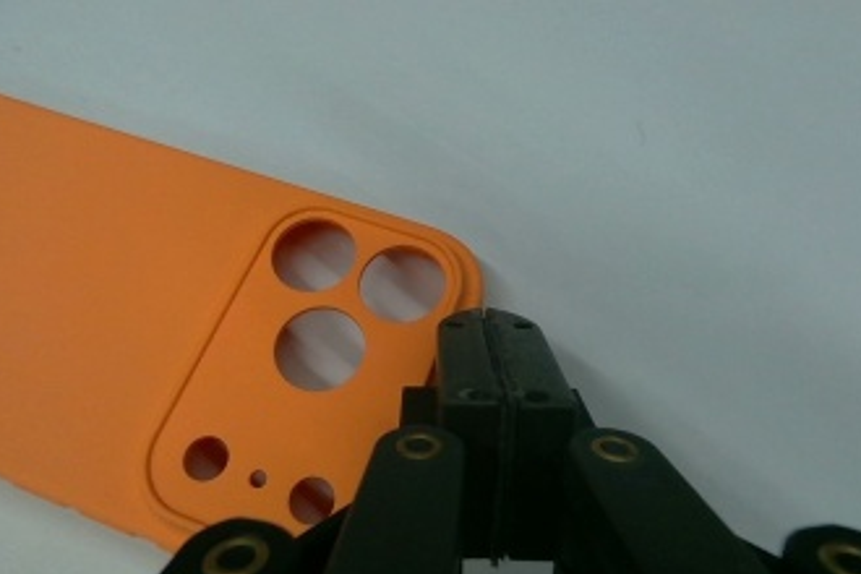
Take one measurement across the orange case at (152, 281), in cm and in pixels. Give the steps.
Real span: about 6.9 cm
Edge pixels: (82, 510), (191, 155)
Span in the image = sqrt((191 - 82)^2 + (510 - 155)^2) = 371 px
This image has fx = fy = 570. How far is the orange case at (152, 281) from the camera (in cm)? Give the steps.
Distance = focal length * real span / span in the image = 570 * 6.9 / 371 = 10.6 cm
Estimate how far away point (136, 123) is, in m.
0.149
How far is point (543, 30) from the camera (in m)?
0.159
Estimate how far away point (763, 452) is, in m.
0.108
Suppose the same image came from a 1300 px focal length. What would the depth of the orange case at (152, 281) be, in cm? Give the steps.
Distance = focal length * real span / span in the image = 1300 * 6.9 / 371 = 24.2 cm
